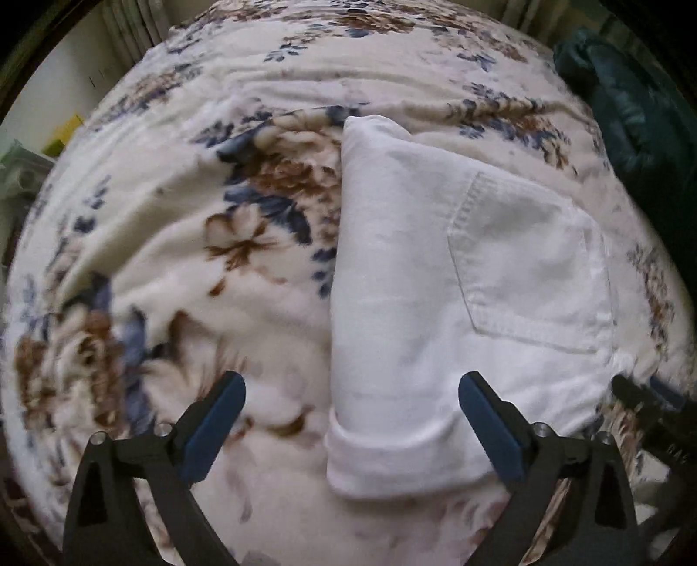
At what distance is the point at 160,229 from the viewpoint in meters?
0.17

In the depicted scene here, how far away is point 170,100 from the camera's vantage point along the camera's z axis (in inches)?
8.25

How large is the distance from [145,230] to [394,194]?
189mm

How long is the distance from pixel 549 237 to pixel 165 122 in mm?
387

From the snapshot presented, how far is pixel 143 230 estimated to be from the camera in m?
0.16

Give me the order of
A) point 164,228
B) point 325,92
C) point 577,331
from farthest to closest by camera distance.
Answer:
1. point 325,92
2. point 164,228
3. point 577,331

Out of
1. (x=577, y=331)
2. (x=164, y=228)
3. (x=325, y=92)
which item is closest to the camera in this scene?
(x=577, y=331)

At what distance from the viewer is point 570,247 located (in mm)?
144

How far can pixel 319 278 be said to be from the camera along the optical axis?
6.45 inches

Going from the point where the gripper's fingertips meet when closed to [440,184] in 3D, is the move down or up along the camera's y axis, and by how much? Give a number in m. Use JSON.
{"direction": "up", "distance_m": 0.101}

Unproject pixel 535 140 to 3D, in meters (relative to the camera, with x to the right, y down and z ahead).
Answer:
(0.220, -0.184, 0.223)

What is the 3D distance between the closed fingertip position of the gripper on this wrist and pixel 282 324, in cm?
5.2

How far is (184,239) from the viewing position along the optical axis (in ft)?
0.54

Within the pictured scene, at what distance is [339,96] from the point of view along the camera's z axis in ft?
0.68

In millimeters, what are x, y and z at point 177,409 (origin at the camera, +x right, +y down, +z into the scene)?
(-115, 76, 137)

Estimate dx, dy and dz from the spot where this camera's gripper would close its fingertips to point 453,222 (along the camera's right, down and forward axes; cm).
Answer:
(6.1, -7.7, 1.5)

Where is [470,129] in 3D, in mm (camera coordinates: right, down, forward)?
(120, -166, 212)

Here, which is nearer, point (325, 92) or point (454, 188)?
point (454, 188)

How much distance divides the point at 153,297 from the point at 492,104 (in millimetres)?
379

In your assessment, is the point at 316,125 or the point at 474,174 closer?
the point at 474,174

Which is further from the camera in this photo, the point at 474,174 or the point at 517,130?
the point at 517,130

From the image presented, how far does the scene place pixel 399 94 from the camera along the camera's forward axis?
213 mm

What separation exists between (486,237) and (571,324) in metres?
0.09

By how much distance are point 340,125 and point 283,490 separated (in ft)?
0.90

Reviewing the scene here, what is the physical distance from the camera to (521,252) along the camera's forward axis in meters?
0.15

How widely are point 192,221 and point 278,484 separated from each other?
190 millimetres

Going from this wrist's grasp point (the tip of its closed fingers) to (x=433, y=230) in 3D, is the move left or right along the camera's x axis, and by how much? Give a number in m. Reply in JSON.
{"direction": "right", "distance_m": 0.047}
